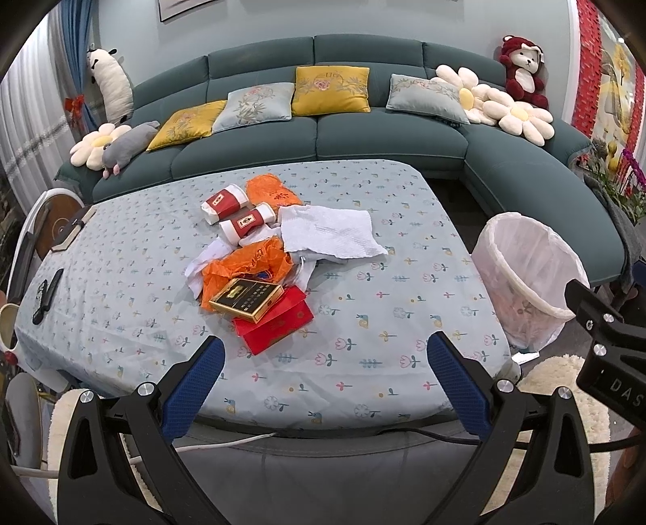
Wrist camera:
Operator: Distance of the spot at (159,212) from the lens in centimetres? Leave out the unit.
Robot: 52.9
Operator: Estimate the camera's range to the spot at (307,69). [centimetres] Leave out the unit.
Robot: 113.4
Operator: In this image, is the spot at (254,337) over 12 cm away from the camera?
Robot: Yep.
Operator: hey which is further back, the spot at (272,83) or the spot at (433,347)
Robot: spot at (272,83)
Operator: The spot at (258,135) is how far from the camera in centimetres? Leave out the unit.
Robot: 98.2
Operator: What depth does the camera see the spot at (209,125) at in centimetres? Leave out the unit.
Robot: 107.2
